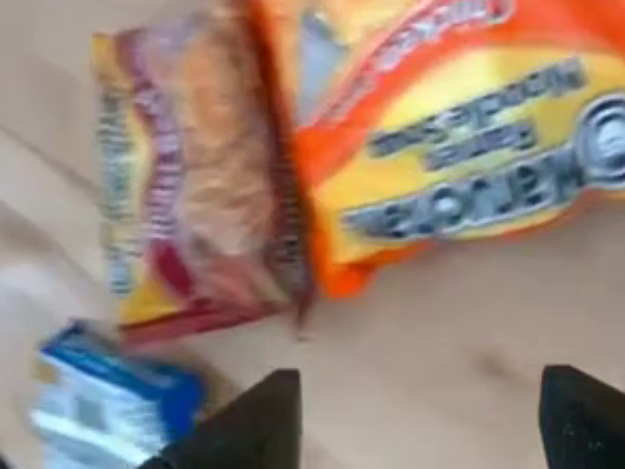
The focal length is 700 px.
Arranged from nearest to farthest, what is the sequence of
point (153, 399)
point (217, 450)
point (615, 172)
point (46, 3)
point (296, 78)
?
point (217, 450)
point (615, 172)
point (296, 78)
point (153, 399)
point (46, 3)

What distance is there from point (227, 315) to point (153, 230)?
0.05 meters

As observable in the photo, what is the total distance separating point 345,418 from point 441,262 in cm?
8.1

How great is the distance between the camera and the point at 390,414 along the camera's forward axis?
0.860ft

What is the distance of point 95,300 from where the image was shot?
0.39m

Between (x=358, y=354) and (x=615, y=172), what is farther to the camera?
(x=358, y=354)

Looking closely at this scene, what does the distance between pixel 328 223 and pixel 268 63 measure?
0.06 meters

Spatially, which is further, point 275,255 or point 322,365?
point 322,365

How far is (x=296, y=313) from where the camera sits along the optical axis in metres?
0.26

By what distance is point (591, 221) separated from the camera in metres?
0.20

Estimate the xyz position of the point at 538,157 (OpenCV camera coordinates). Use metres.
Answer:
(0.059, -0.020, 0.180)

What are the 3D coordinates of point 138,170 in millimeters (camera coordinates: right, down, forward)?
(-68, -25, 278)

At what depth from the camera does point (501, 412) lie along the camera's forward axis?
23.0cm

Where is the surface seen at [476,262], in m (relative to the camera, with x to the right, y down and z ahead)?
(0.055, 0.010, 0.231)

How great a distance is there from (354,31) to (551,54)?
65mm

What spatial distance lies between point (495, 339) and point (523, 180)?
0.07 metres

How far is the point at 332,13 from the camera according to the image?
8.70 inches

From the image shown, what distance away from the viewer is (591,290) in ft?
0.68

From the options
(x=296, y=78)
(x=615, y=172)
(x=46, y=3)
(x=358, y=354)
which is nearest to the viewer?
(x=615, y=172)

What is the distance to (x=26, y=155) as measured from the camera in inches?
16.40

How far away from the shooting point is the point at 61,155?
393mm

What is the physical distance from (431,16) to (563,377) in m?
0.13

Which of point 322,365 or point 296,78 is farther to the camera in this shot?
point 322,365
